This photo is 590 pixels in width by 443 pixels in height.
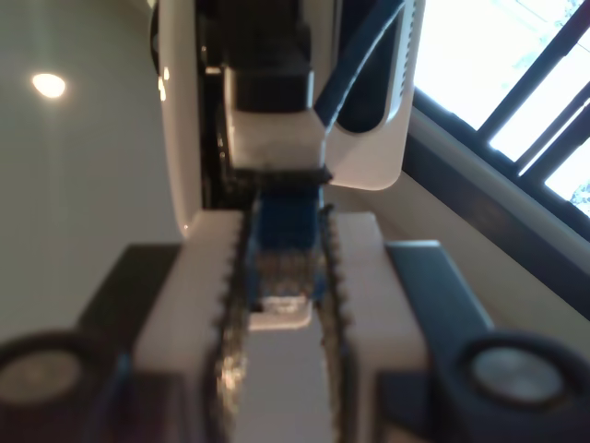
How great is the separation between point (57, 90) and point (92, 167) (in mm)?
302

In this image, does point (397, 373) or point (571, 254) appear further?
point (571, 254)

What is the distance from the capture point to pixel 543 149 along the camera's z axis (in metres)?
2.290

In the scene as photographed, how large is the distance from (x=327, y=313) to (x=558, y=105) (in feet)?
8.026

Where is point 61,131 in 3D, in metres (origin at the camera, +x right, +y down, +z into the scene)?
(-0.827, -0.334, 2.022)

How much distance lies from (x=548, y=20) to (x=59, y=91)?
1886 millimetres

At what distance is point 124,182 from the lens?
2.087 meters

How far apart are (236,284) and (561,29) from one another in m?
2.463

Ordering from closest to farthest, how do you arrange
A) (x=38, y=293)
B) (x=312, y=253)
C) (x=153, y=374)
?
(x=153, y=374) < (x=312, y=253) < (x=38, y=293)

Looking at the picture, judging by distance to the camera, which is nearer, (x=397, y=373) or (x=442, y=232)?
(x=397, y=373)

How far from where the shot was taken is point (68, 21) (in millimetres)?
2130

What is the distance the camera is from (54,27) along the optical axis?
6.892 ft

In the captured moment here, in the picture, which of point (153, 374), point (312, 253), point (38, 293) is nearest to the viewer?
point (153, 374)

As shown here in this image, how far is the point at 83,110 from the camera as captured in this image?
207.7 cm

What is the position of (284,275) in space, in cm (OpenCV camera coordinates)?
(-0.2, 1.0, 10.6)

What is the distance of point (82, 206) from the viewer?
1999 millimetres

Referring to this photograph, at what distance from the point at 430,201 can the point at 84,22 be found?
1.546 meters

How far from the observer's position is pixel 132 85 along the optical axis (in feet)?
7.171

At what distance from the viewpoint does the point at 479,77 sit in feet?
7.553

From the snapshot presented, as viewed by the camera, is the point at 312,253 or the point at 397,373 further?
the point at 312,253

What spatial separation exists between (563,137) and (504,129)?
0.223m

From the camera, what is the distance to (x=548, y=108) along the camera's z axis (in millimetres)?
2260

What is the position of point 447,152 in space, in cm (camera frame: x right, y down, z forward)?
(63.3, -29.6, 230.4)
